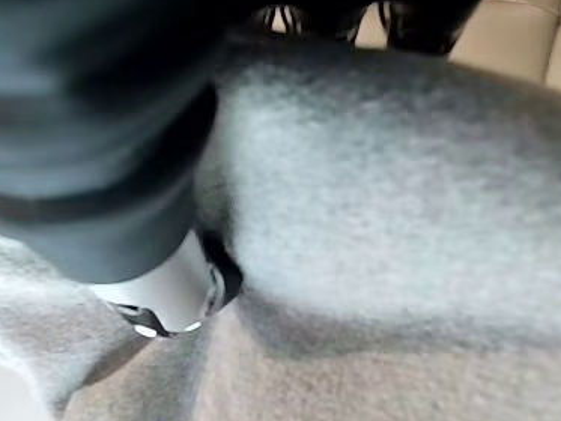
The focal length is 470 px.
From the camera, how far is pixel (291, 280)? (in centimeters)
Somewhere near 9.9 cm.
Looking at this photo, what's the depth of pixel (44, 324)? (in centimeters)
Its depth is about 9.9 cm.
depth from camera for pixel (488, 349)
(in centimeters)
That's 9.5 cm.
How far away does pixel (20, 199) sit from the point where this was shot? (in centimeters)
It's about 6.1 cm away.
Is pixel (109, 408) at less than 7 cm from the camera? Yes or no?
No.
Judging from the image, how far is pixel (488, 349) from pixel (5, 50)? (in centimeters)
Best guess: 9.4 cm.
